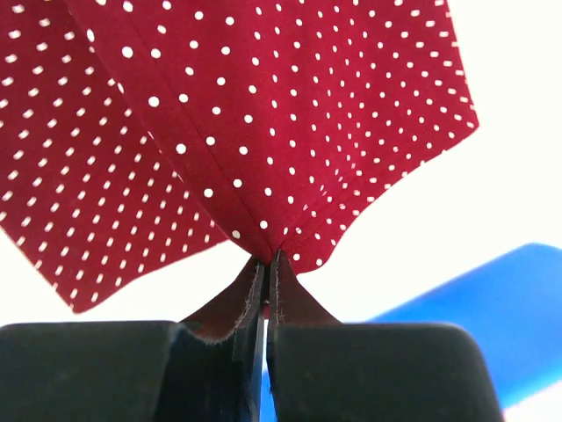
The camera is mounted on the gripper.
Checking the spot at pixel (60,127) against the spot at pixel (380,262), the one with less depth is the spot at pixel (60,127).
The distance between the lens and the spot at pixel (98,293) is 0.235 m.
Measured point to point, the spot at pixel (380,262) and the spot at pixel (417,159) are 0.092 m apart.
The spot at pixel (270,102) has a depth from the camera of 0.198 m.
